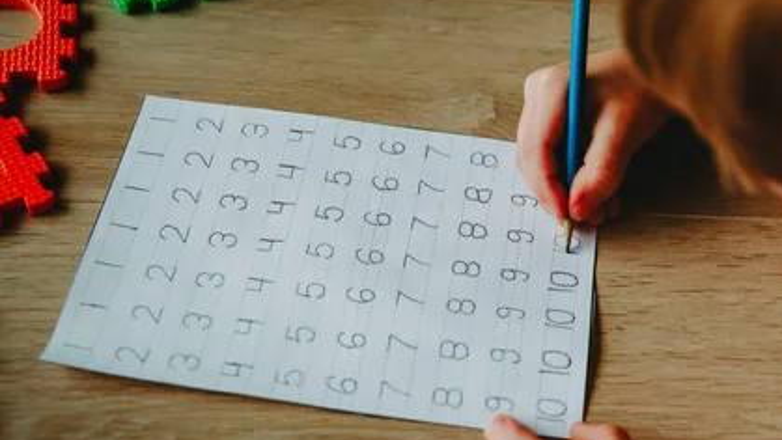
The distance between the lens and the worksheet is 27.6 in.
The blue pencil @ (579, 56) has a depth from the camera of 27.5 in.
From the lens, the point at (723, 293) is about 28.0 in away.
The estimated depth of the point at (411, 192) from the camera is 28.8 in.
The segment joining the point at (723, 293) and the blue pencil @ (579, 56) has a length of 4.7 in.
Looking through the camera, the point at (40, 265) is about 27.2 in away.
